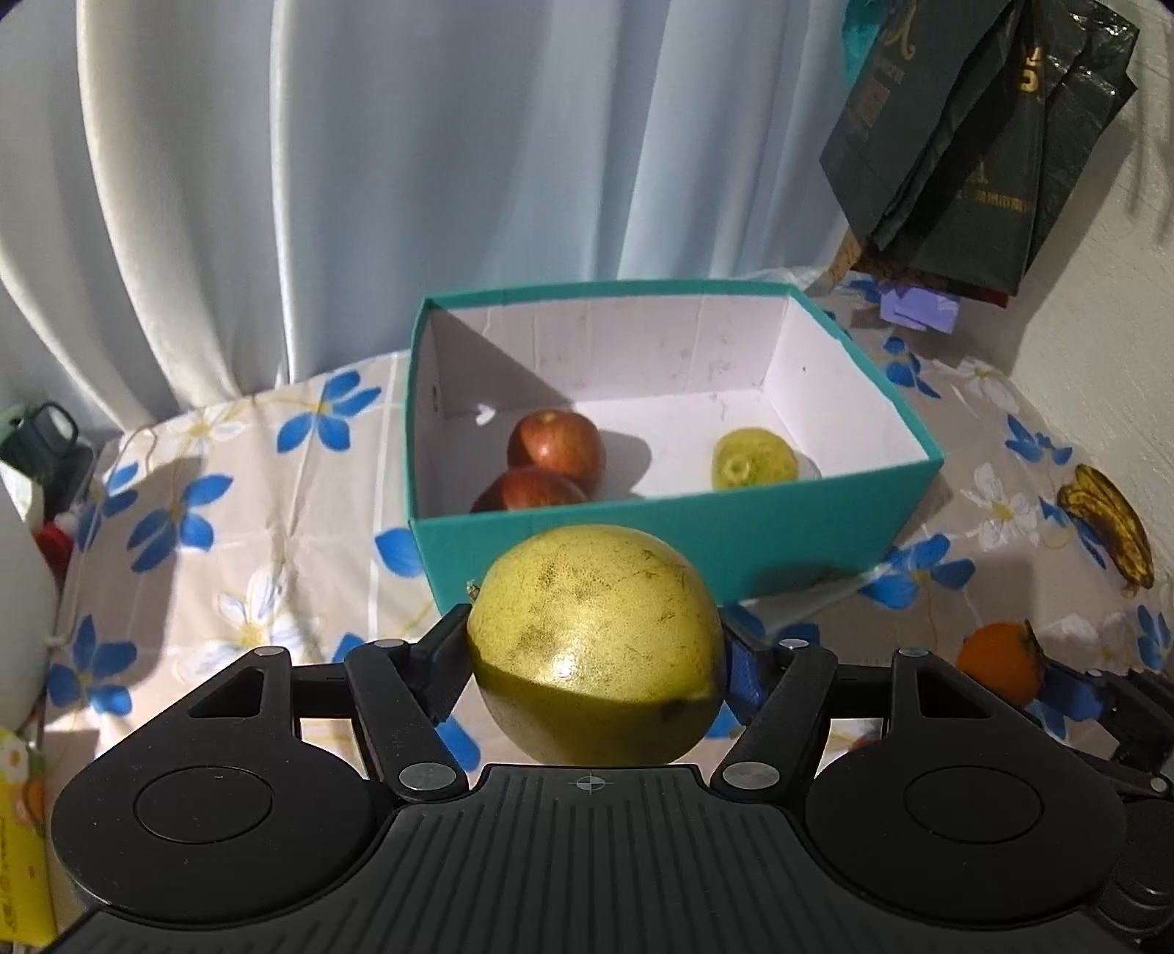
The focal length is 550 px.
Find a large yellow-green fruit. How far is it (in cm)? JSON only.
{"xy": [596, 639], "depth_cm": 10.2}
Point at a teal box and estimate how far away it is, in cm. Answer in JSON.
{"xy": [807, 529], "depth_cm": 27.3}
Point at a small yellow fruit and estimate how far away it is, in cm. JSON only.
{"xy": [754, 459], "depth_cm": 32.6}
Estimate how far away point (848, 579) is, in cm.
33.2
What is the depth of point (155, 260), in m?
0.30
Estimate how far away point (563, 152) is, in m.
0.43
